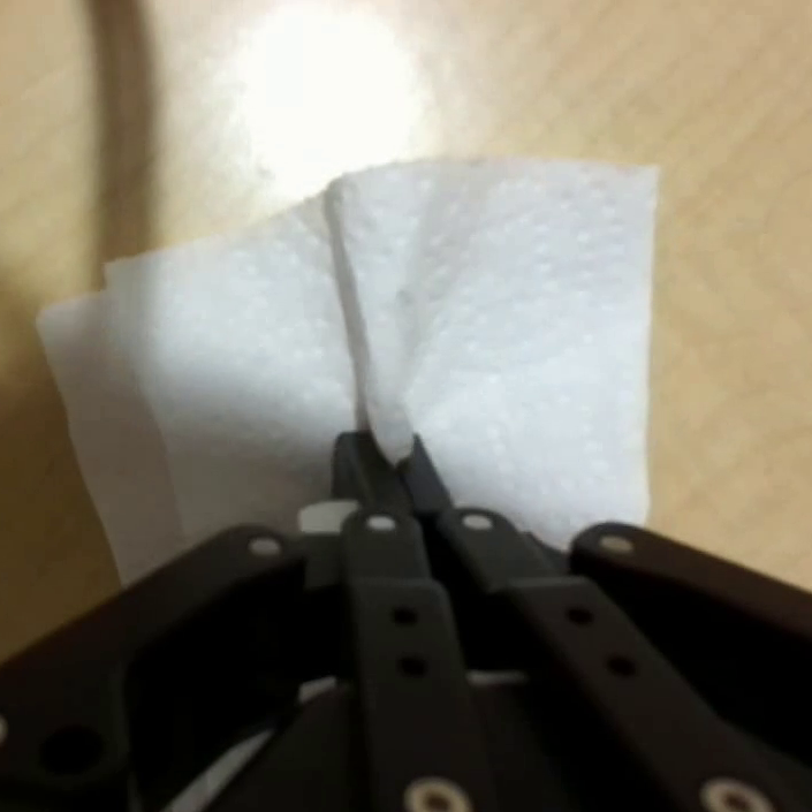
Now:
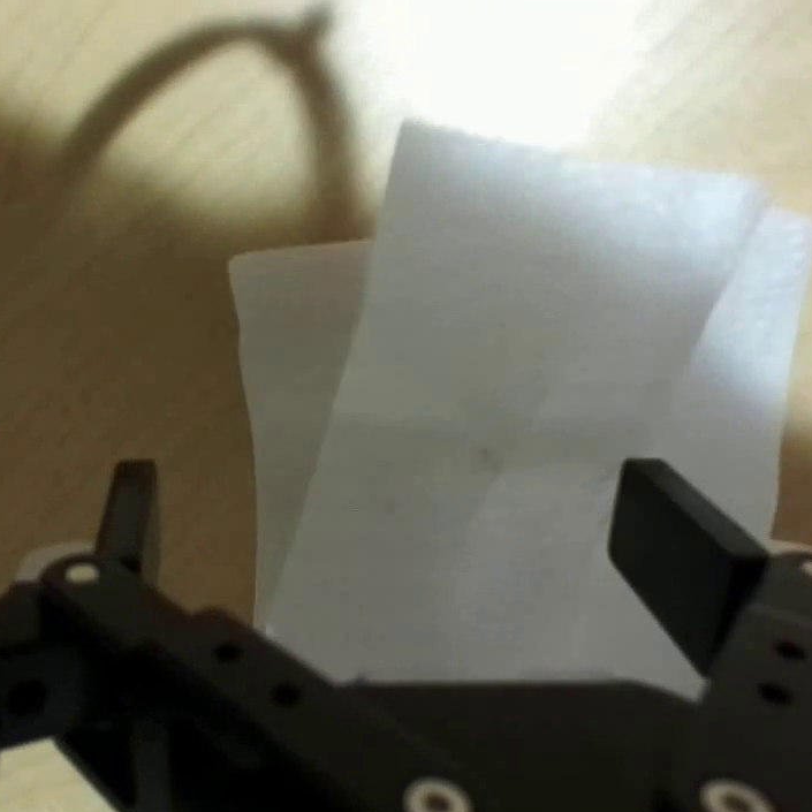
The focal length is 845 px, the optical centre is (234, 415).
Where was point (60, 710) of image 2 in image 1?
on the gripper
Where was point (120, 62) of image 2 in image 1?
out of view
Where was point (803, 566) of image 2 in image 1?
on the gripper
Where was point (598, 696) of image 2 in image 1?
on the gripper
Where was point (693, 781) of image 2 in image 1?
on the gripper
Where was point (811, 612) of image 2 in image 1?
on the gripper
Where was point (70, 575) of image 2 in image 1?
on the gripper
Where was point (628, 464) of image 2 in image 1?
on the gripper
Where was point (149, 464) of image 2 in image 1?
on the gripper
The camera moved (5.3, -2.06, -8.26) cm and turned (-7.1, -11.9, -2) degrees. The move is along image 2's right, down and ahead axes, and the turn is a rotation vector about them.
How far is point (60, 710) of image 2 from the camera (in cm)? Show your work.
Match in image 1: it moves with the camera, so can't triangulate
Depth ≈ 11.6 cm
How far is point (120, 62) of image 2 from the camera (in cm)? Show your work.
Match in image 1: out of view, so can't triangulate
Depth ≈ 24.8 cm
